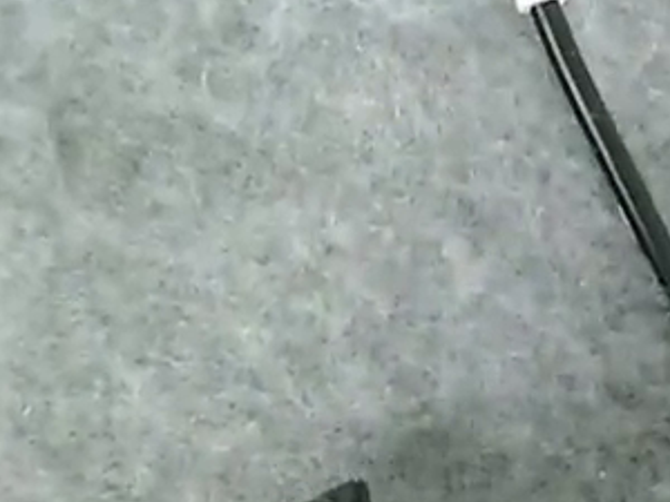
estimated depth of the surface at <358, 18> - 172 millimetres.
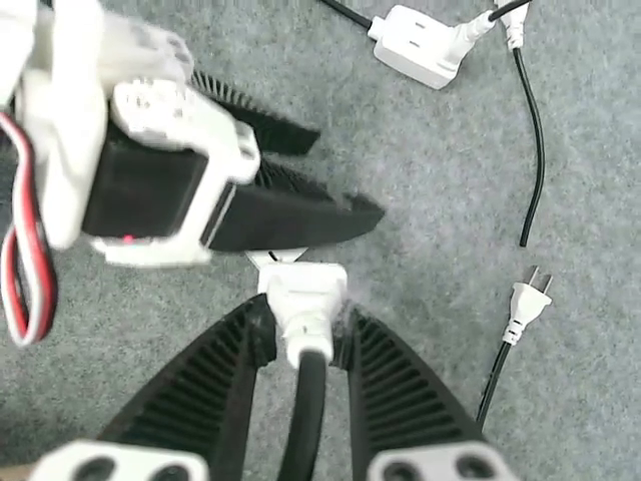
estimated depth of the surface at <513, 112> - 318 millimetres.
